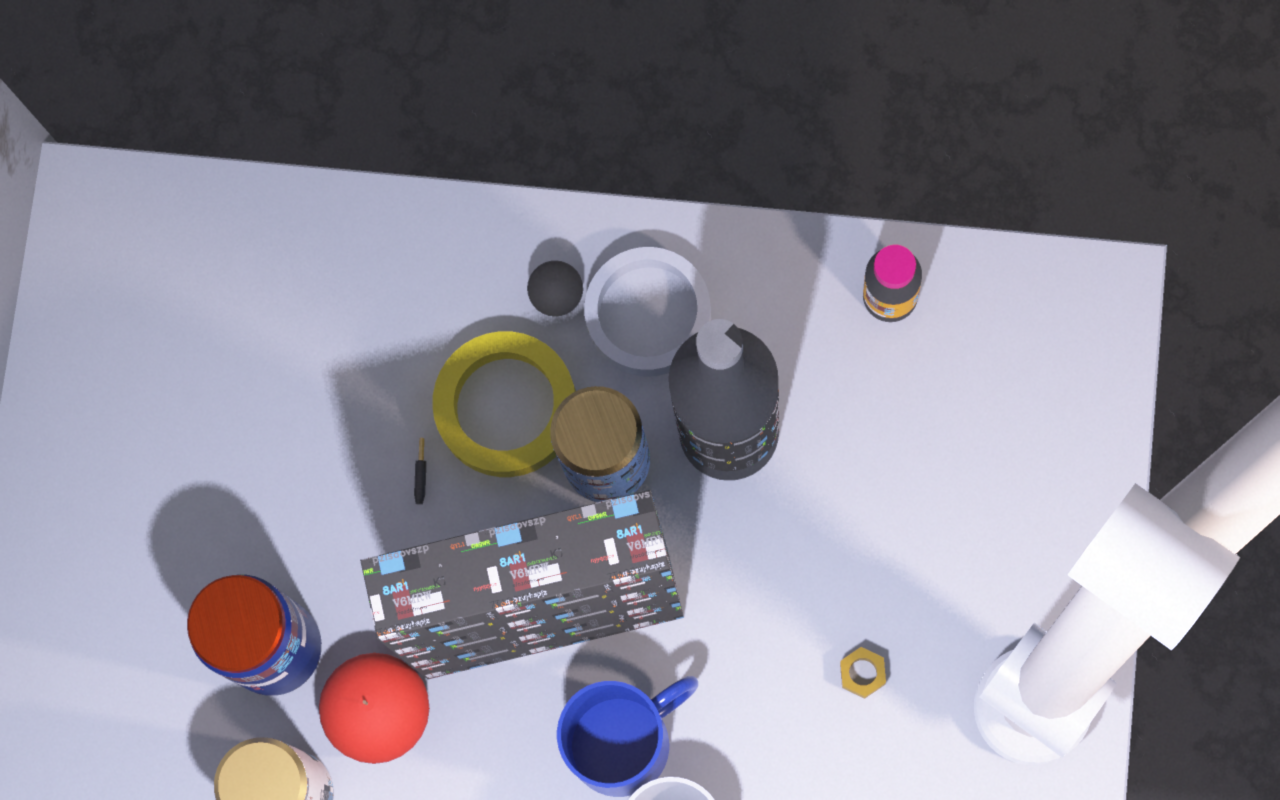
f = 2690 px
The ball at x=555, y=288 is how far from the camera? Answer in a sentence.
It's about 6.7 feet away.

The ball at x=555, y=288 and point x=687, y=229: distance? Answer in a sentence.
My estimate is 0.4 feet.

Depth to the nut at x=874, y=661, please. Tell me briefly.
Roughly 6.5 feet from the viewpoint.

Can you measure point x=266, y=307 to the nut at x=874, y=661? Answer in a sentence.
The distance is about 1.8 feet.

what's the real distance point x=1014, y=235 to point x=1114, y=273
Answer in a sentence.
I'd say 0.3 feet.

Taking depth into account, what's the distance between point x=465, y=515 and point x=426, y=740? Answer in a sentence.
My estimate is 0.6 feet.

